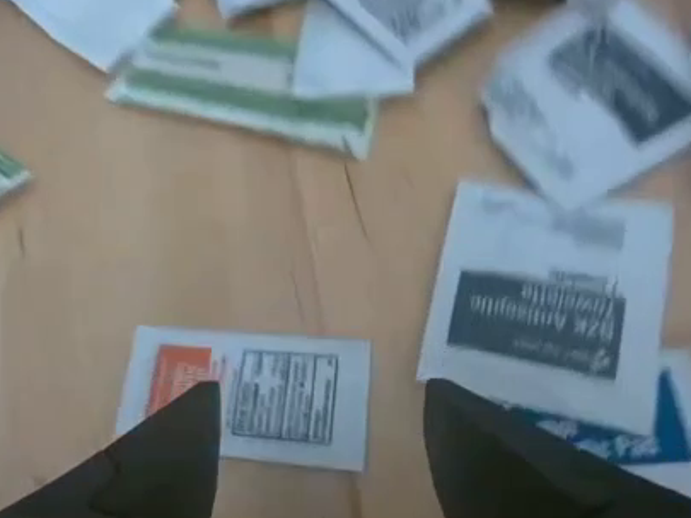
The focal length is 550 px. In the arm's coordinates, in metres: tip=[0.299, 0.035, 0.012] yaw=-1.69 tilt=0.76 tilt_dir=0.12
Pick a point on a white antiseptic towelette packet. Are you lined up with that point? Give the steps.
White antiseptic towelette packet: pixel (604, 92)
Spot straight below the gripper: (341, 420)
Error right in the image ≈ 0.073 m
Error up in the image ≈ 0.082 m
Image right, in the arm's axes = (cos(yaw), sin(yaw)) = (cos(-1.69), sin(-1.69)) = (-0.119, -0.993)
Image up, in the arm's axes = (-sin(yaw), cos(yaw)) = (0.993, -0.119)
Move = error right * image right + error up * image up = 0.073 * (-0.119, -0.993) + 0.082 * (0.993, -0.119) = (0.073, -0.082) m
Goal = tip + move = (0.299, 0.035) + (0.073, -0.082) = (0.372, -0.047) m
Distance to move = sqrt(0.073^2 + (-0.082)^2) = 0.110 m
Lined up (within 0.02 m)? 0.110 >= 0.02, so no
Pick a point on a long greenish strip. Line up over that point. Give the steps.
Long greenish strip: pixel (331, 111)
Spot straight below the gripper: (341, 420)
Error right in the image ≈ 0.001 m
Error up in the image ≈ 0.088 m
Image right, in the arm's axes = (cos(yaw), sin(yaw)) = (cos(-1.69), sin(-1.69)) = (-0.119, -0.993)
Image up, in the arm's axes = (-sin(yaw), cos(yaw)) = (0.993, -0.119)
Move = error right * image right + error up * image up = 0.001 * (-0.119, -0.993) + 0.088 * (0.993, -0.119) = (0.087, -0.011) m
Goal = tip + move = (0.299, 0.035) + (0.087, -0.011) = (0.386, 0.024) m
Distance to move = sqrt(0.087^2 + (-0.011)^2) = 0.088 m
Lined up before the move (within 0.02 m)? 0.088 >= 0.02, so no
